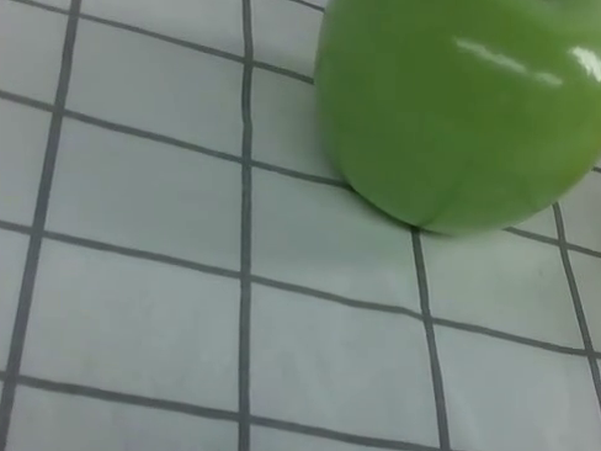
Operator: The spot at pixel column 296, row 409 or the spot at pixel column 592, row 329, which one's closer? Format: JSON
Robot: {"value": "spot at pixel column 296, row 409"}
Operator: Is it more than 20 in from the camera to the spot at pixel column 395, row 329? Format: JSON
Robot: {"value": false}
Operator: Where along the depth axis is the spot at pixel column 584, row 438, counting from the camera, in inches? Round it. Format: JSON
Robot: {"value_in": 10}
Operator: How far from the spot at pixel column 506, row 65 is the spot at pixel column 270, row 344, in inches? Round it. Format: JSON
Robot: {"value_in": 3}
Operator: Give the depth of the spot at pixel column 442, row 32 relative to the camera. I need it in inches. Round it. Format: JSON
Robot: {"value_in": 10}
